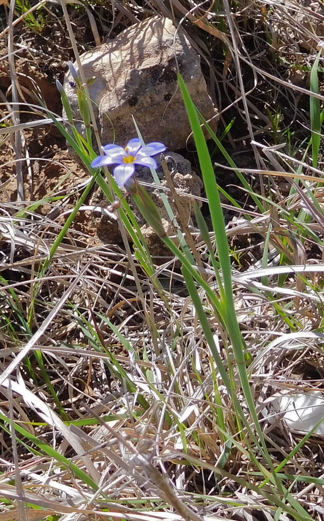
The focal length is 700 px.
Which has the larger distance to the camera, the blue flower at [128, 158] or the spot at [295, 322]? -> the spot at [295, 322]
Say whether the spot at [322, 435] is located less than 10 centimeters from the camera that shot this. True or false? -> false
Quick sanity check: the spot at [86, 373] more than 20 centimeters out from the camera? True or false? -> true
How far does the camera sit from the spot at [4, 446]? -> roughly 28.6 centimeters
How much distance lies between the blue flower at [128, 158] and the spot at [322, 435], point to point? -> roughly 12.4 centimeters
